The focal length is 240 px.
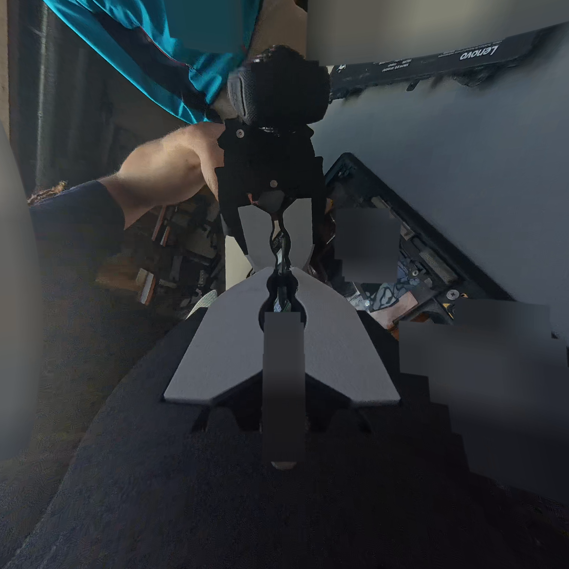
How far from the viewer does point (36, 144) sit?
11.576ft

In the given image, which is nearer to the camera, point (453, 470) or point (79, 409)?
point (453, 470)

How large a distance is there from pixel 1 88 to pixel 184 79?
4176 mm

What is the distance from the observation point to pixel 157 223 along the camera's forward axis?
344.6cm

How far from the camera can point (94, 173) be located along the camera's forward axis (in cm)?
428.0

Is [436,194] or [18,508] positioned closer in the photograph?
[436,194]

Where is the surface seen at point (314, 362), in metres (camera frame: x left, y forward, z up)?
(-0.009, 0.074, -0.024)

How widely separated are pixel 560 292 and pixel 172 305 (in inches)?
122.47

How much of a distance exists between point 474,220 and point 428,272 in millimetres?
40

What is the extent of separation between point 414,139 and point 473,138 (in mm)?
49

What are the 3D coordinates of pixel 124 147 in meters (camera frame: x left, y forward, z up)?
(2.848, 4.306, 2.445)

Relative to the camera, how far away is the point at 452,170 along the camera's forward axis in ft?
0.540

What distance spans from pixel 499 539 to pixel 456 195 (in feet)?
0.560

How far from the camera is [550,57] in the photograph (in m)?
0.136

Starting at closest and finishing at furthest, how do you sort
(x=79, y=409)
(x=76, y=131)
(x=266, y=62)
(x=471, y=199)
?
(x=266, y=62)
(x=471, y=199)
(x=79, y=409)
(x=76, y=131)

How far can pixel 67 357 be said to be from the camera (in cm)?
27.9

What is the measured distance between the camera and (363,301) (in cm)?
18.1

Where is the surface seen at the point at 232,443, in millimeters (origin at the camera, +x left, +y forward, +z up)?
(11, 51, -33)

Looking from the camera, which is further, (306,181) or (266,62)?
(306,181)

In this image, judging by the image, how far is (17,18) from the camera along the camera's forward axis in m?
2.790

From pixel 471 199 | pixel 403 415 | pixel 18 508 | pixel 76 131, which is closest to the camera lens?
pixel 403 415

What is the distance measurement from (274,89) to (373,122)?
0.190 m

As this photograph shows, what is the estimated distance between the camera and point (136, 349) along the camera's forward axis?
0.346m
